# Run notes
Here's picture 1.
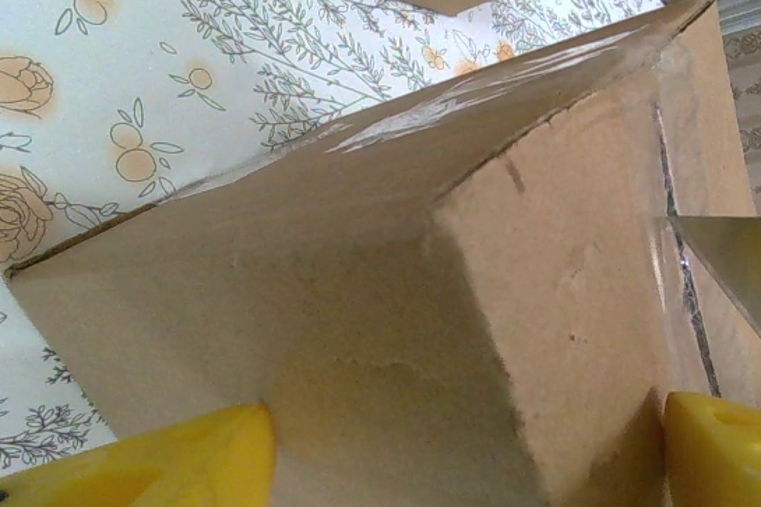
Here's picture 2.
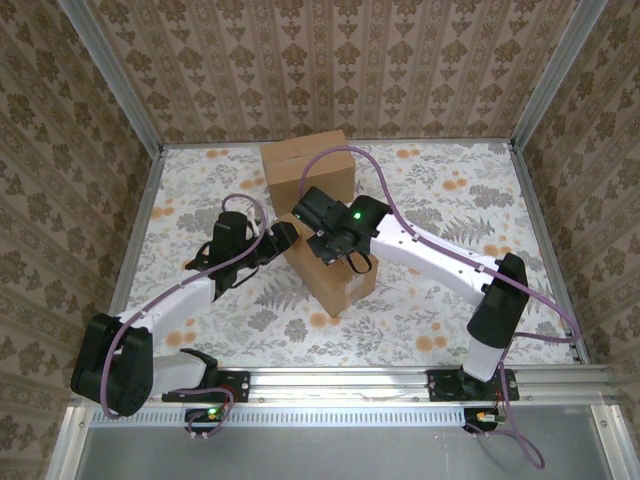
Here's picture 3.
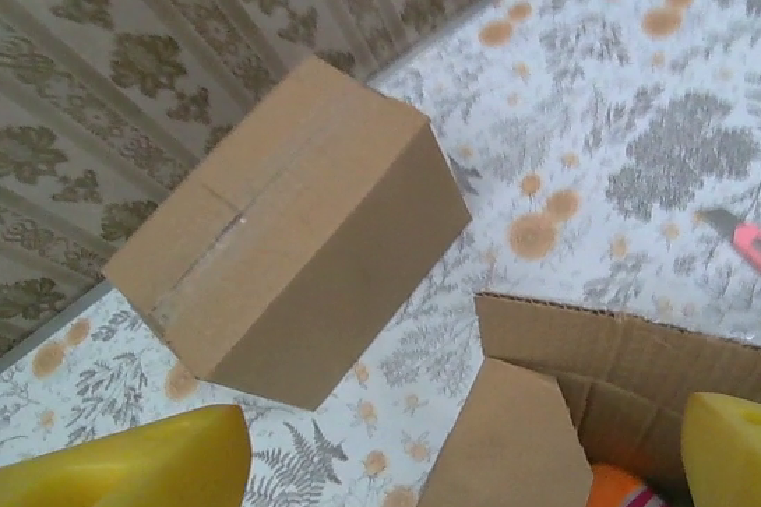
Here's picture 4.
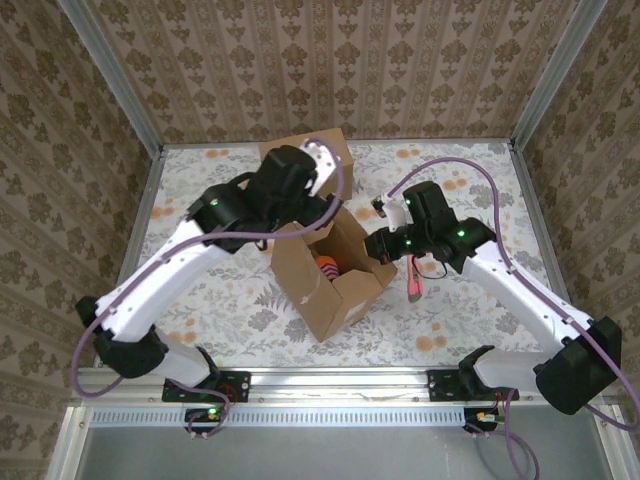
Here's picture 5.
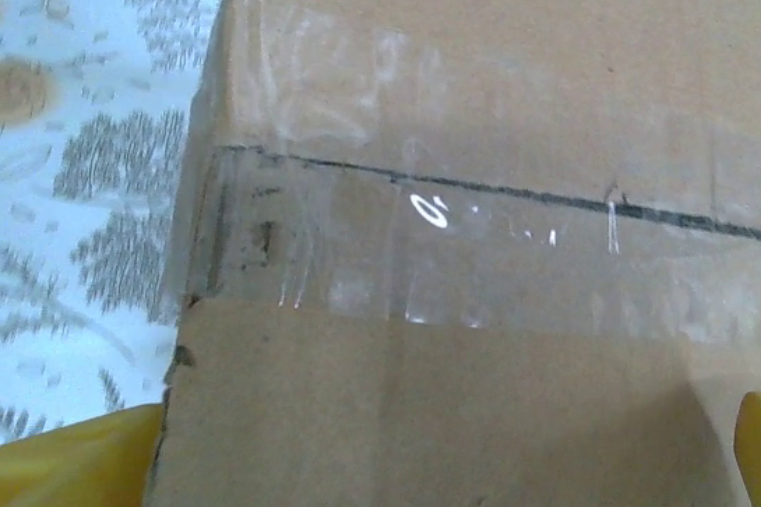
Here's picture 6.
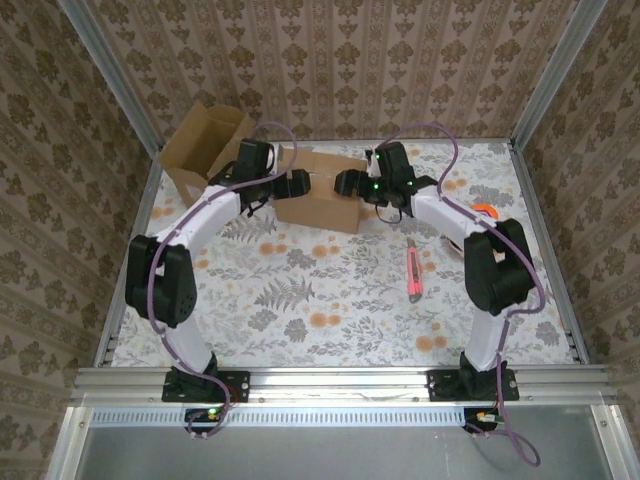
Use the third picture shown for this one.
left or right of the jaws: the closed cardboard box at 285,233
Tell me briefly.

From what I can see, left.

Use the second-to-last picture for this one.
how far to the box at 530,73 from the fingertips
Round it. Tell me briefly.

Approximately 7 cm.

